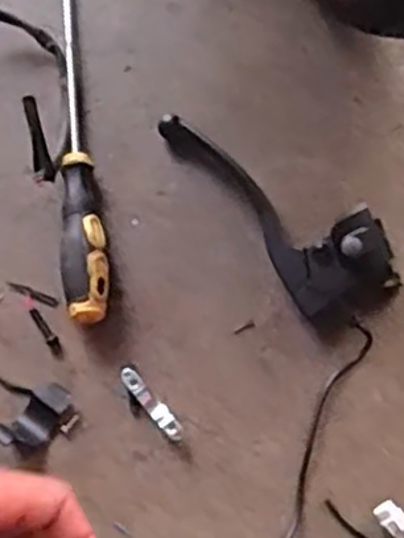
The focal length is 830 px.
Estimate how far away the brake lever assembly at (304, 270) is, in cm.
51.1
